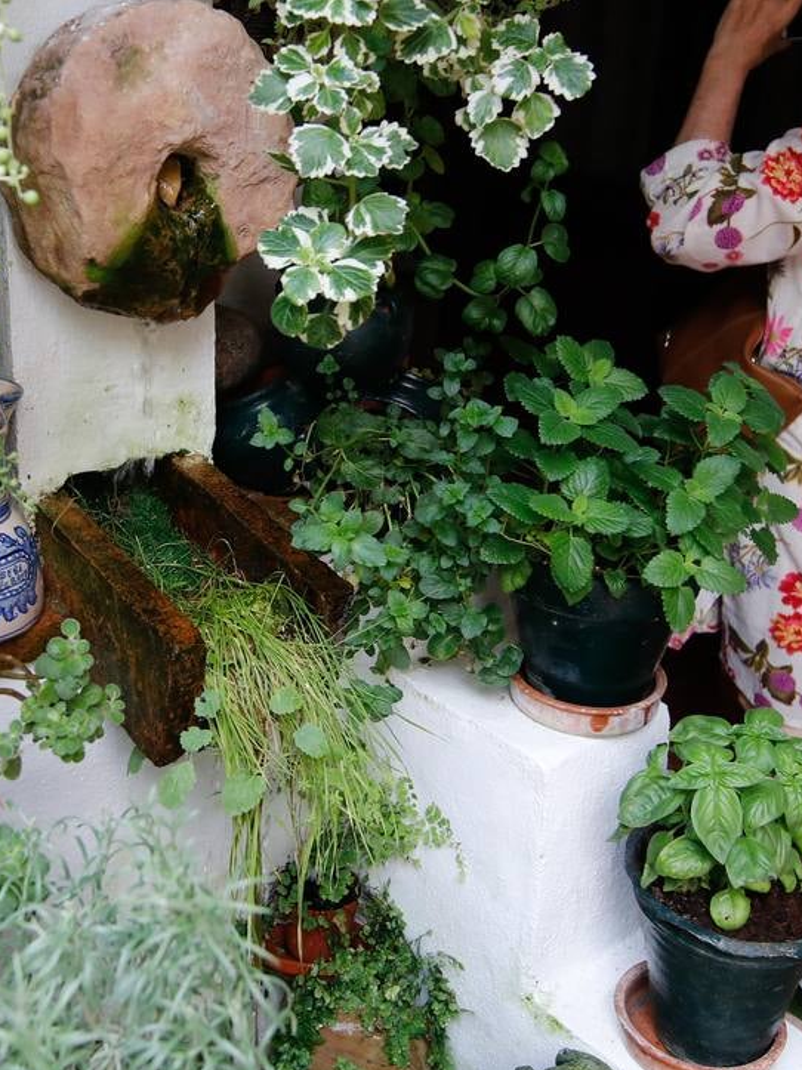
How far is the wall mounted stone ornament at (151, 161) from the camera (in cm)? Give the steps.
Endpoints: (156, 0), (155, 322)
Real size: about 33.3 cm
Size in the image = sqrt((156 - 155)^2 + (322 - 0)^2) = 322 px
Focal length: about 1260 px
Distance from the camera = focal length * real size / size in the image = 1260 * 33.3 / 322 = 130.3 cm
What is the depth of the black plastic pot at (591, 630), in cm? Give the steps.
Endpoints: (517, 635), (670, 635)
Real size: about 17.6 cm
Size in the image = 670 - 517 = 153 px
Distance from the camera = focal length * real size / size in the image = 1260 * 17.6 / 153 = 144.9 cm
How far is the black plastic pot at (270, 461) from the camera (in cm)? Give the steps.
Endpoints: (278, 375), (277, 497)
Real size: about 16.9 cm
Size in the image = sqrt((278 - 277)^2 + (497 - 375)^2) = 122 px
Distance from the camera = focal length * real size / size in the image = 1260 * 16.9 / 122 = 174.5 cm
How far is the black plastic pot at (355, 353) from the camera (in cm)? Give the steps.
Endpoints: (281, 363), (413, 310)
Real size: about 20.1 cm
Size in the image = sqrt((413 - 281)^2 + (363 - 310)^2) = 142 px
Distance from the camera = focal length * real size / size in the image = 1260 * 20.1 / 142 = 178.4 cm
